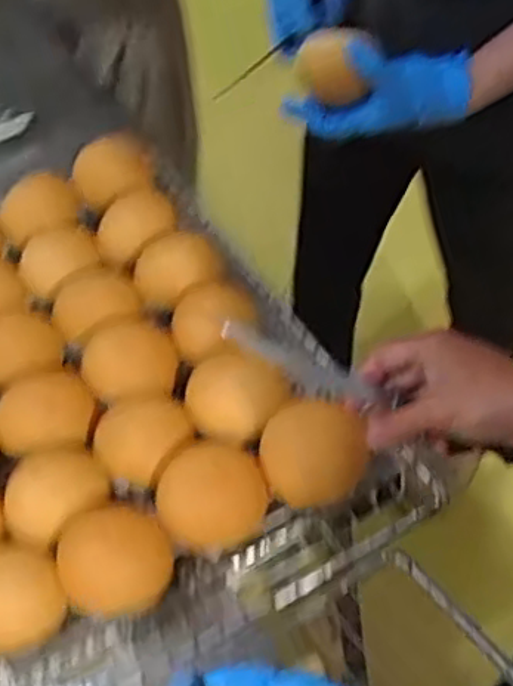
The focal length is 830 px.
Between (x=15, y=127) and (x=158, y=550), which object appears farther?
(x=15, y=127)

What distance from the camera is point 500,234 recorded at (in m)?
1.105

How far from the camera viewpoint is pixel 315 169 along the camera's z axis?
3.717ft

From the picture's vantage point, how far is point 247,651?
542 mm

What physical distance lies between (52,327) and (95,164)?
0.570 ft

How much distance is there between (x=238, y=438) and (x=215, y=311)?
4.05 inches

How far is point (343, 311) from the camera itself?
1338 millimetres

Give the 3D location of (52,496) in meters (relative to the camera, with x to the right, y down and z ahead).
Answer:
(-0.145, 0.110, 0.595)

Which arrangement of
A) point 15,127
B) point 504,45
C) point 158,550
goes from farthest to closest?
point 15,127, point 504,45, point 158,550

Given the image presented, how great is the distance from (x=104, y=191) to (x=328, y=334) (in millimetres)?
607

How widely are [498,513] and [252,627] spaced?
2.605 ft

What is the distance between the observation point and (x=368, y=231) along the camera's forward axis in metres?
1.234

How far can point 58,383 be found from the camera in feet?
2.265

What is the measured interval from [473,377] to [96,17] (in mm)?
831

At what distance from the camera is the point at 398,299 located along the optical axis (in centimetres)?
192.9

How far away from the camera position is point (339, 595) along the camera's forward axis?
556 millimetres

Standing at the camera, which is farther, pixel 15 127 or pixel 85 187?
pixel 15 127

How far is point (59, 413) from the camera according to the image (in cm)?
67.8

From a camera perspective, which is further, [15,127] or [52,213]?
[15,127]

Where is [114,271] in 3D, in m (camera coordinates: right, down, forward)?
(-0.128, -0.063, 0.783)

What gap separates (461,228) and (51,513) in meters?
0.693

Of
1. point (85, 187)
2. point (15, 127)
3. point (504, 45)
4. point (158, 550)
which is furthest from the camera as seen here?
point (15, 127)

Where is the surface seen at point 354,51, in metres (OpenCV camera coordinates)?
(0.087, -0.254, 0.765)
